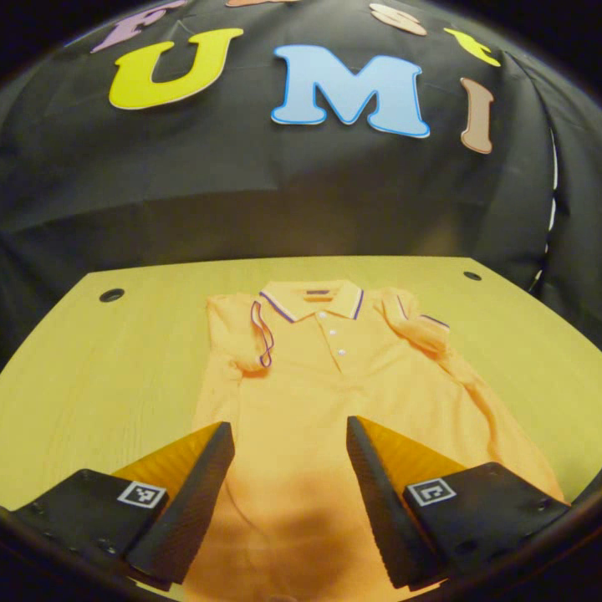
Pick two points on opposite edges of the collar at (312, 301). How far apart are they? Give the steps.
Physical size ≈ 16.0 cm
Edges: (269, 302), (362, 300)
Apparent size = √((362 − 269)² + (302 − 300)²) = 93 px
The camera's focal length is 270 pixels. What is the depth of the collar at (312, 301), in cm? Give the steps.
Depth = focal length × physical size ÷ apparent size = 270 × 16.0 ÷ 93 = 46.5 cm
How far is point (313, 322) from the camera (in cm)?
40.4
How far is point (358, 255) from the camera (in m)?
0.67
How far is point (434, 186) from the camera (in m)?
0.56
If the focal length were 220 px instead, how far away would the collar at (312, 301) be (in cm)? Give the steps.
Depth = focal length × physical size ÷ apparent size = 220 × 16.0 ÷ 93 = 37.8 cm
